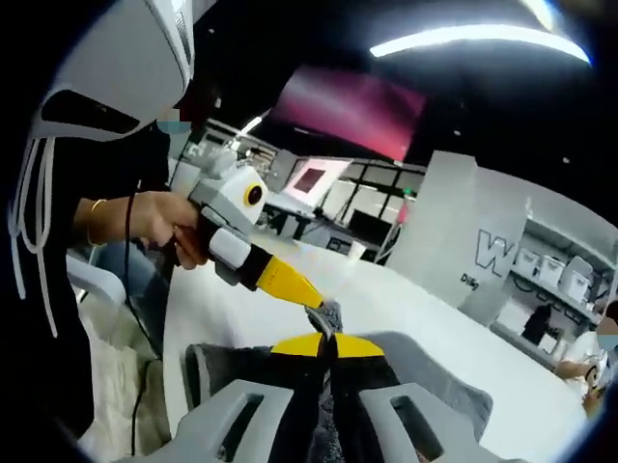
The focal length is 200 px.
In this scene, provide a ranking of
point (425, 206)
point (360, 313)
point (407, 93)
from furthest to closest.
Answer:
point (425, 206), point (407, 93), point (360, 313)

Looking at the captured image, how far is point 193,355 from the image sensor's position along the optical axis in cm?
13.0

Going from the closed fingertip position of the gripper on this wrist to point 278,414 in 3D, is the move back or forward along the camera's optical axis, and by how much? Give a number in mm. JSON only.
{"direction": "back", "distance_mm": 81}

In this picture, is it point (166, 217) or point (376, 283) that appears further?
point (376, 283)

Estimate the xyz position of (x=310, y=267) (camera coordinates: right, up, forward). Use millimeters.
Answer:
(-25, -79, 606)

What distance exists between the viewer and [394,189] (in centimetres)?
380.3

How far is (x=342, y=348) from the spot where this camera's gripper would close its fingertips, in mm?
38

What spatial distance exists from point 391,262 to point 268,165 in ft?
13.329

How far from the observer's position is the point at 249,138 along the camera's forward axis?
16.285 feet

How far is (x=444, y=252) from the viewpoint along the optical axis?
237.7cm

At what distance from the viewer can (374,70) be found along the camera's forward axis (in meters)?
0.624

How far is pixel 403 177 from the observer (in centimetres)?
371.1

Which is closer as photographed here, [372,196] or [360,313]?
[360,313]

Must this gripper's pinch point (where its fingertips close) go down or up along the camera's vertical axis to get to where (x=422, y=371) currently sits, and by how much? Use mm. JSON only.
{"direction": "down", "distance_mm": 111}

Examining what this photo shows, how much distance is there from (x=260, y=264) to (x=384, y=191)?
4.194 meters

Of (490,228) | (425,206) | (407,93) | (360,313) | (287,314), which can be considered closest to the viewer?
(287,314)

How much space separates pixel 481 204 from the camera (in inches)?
82.36

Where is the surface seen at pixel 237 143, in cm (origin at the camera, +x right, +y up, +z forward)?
(-224.9, 270.3, 485.2)

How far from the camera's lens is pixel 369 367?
7.4 cm

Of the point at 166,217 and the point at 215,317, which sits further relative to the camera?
the point at 215,317

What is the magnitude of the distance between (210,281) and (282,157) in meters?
5.546

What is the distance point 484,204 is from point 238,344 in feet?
9.955

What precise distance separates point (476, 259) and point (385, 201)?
7.384 ft

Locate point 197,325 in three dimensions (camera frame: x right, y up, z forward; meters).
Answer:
(-0.138, -0.096, 0.189)

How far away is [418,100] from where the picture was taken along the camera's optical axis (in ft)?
1.948

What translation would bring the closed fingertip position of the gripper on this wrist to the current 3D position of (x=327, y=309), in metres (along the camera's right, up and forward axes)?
(-0.004, 0.000, 0.033)

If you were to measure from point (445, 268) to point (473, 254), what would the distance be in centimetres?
44.1
